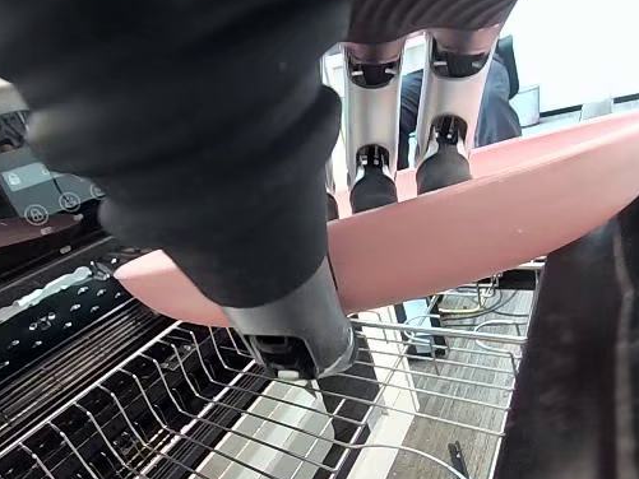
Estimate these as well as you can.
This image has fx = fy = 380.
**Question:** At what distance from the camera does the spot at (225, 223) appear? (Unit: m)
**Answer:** about 0.062 m

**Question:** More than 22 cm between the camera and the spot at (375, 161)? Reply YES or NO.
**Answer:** NO

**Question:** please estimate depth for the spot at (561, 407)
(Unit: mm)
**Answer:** about 137 mm

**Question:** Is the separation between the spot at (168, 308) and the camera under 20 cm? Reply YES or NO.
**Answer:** YES

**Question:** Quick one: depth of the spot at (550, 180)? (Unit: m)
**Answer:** about 0.099 m

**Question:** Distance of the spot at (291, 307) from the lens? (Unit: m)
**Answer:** about 0.083 m

